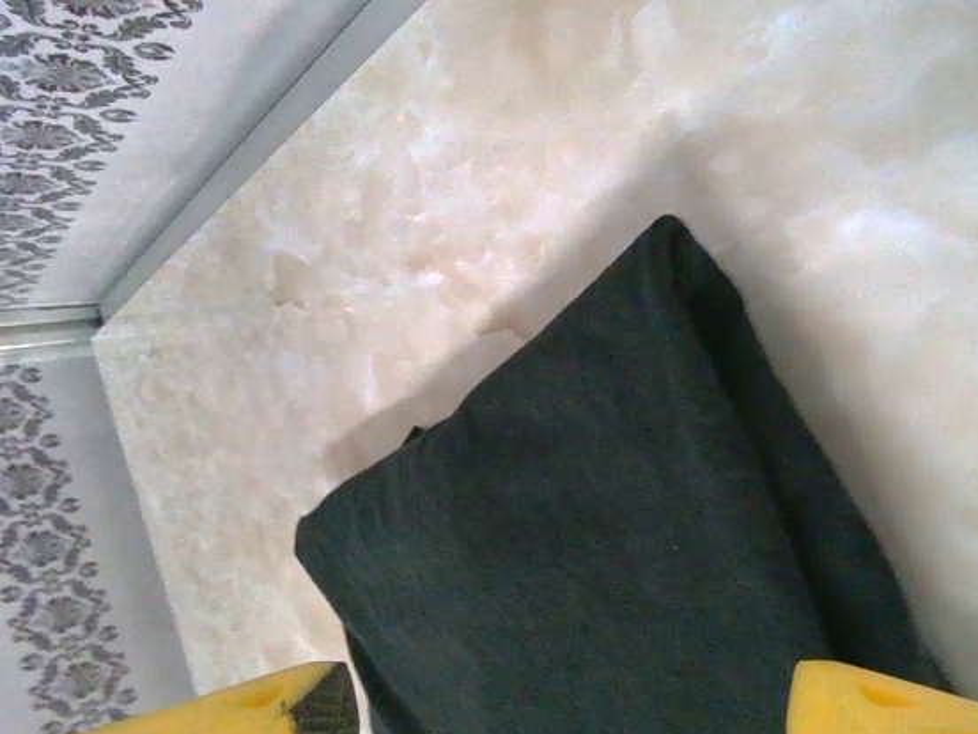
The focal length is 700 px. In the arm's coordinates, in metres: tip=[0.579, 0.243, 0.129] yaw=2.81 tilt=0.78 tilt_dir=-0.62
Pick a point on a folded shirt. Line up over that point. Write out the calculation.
Folded shirt: pixel (603, 584)
Going straight down, the gripper lands at: (853, 508)
Error right in the image ≈ -0.064 m
Error up in the image ≈ -0.036 m
Image right, in the arm's axes = (cos(yaw), sin(yaw)) = (cos(2.81), sin(2.81)) = (-0.946, 0.326)
Image up, in the arm's axes = (-sin(yaw), cos(yaw)) = (-0.326, -0.946)
Move = error right * image right + error up * image up = -0.064 * (-0.946, 0.326) + (-0.036) * (-0.326, -0.946) = (0.072, 0.013) m
Target = tip + move = (0.579, 0.243) + (0.072, 0.013) = (0.651, 0.256) m
Length of the move = sqrt(0.072^2 + 0.013^2) = 0.073 m
Lined up to begin with (within 0.02 m)? 0.073 >= 0.02, so no
